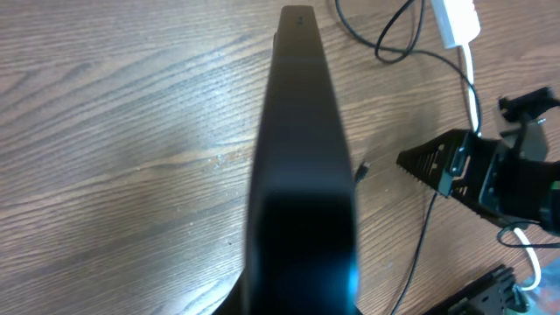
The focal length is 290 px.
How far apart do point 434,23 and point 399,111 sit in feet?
0.530

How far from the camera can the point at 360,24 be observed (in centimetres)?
41.1

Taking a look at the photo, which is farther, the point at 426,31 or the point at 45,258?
the point at 426,31

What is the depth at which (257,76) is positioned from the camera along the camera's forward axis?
14.21 inches

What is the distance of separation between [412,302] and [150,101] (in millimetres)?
490

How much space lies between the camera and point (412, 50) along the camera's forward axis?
1.435ft

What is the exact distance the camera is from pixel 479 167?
27.0 centimetres

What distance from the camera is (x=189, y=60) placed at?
1.088 ft

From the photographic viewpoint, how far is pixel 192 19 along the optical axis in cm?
33.1

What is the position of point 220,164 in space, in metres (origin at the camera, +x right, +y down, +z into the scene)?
(-0.073, 0.008, 0.348)

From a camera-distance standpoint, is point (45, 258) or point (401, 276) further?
point (401, 276)

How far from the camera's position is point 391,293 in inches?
17.52

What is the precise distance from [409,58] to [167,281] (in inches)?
18.25

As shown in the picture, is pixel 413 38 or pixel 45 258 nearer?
pixel 45 258

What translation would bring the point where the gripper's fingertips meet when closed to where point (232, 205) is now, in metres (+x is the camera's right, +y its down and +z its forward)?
(-0.060, 0.025, 0.260)

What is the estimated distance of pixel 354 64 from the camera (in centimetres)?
40.8

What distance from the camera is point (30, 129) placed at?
282 millimetres

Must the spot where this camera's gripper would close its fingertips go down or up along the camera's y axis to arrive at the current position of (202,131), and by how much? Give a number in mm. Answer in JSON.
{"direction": "up", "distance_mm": 65}

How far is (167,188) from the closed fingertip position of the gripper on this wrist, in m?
0.267

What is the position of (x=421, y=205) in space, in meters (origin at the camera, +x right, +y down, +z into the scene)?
(0.228, 0.077, 0.460)

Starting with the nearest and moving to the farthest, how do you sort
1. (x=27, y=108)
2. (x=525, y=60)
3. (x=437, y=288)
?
(x=27, y=108)
(x=437, y=288)
(x=525, y=60)

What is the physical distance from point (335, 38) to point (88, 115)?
321 mm

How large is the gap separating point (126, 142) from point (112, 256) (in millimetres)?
127

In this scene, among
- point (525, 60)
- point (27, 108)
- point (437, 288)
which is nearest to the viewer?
point (27, 108)

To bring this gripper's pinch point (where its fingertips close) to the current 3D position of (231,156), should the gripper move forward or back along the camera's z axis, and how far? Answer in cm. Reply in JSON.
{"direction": "forward", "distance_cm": 25.7}

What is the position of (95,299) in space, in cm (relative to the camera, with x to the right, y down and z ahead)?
(-20.2, 15.4, 30.7)

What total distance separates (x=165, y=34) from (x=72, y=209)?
216 millimetres
